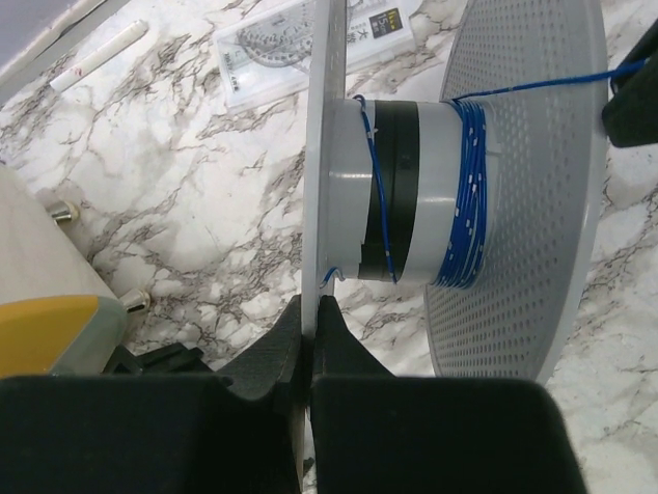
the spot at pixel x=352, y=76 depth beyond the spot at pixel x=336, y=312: 9.1 inches.
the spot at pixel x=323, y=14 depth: 4.2 inches.
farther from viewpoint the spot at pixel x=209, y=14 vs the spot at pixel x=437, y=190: The spot at pixel x=209, y=14.
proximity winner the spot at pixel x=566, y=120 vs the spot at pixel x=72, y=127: The spot at pixel x=566, y=120.
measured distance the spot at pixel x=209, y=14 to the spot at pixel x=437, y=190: 13.9 inches.
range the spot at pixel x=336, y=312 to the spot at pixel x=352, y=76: 11.3 inches.
